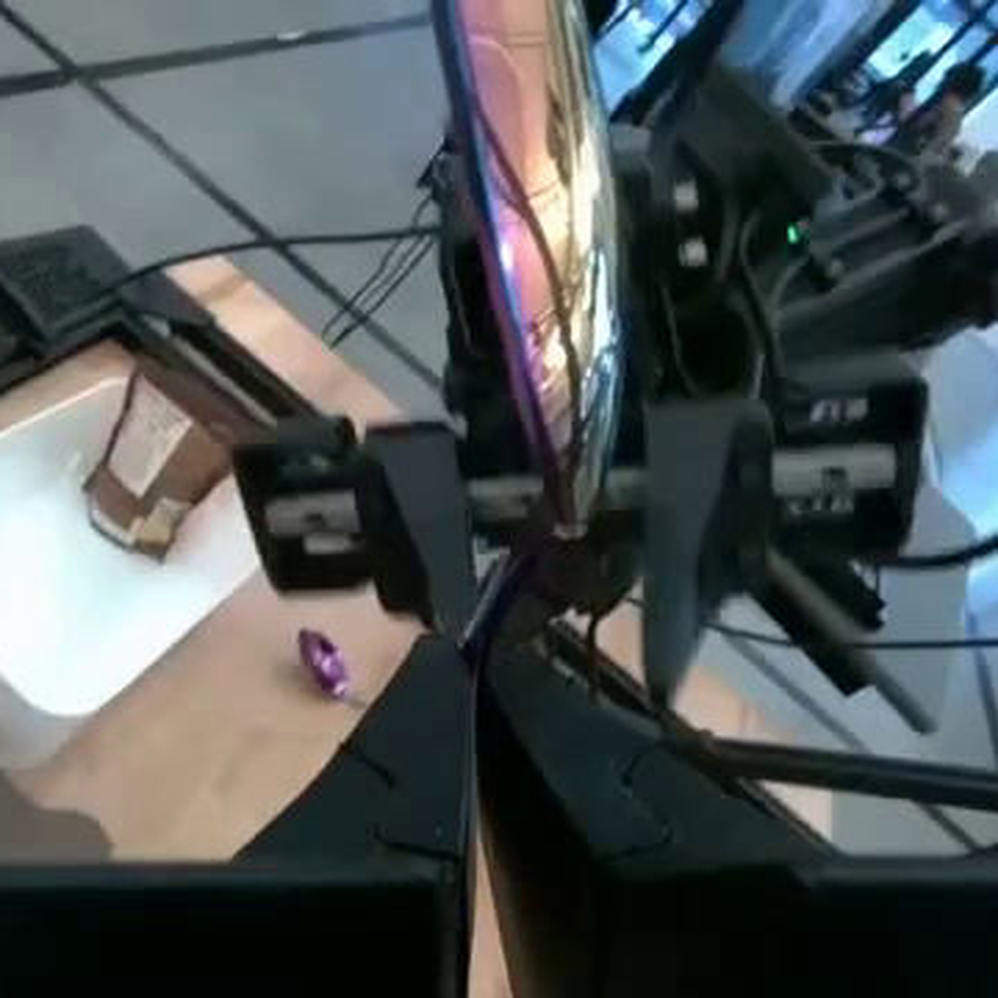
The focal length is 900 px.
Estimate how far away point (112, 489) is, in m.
0.528
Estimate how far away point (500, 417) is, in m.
0.253
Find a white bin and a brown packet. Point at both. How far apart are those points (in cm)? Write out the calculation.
White bin: pixel (23, 614), depth ≈ 48.9 cm
Brown packet: pixel (184, 425), depth ≈ 49.0 cm
Difference across the image ≈ 13.5 cm
Depth difference = 49.0 - 48.9 = 0.1 cm
Straight-line distance = sqrt(difference across the image^2 + depth difference^2) = sqrt(13.5^2 + 0.1^2) = 13.5 cm
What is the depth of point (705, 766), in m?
0.650
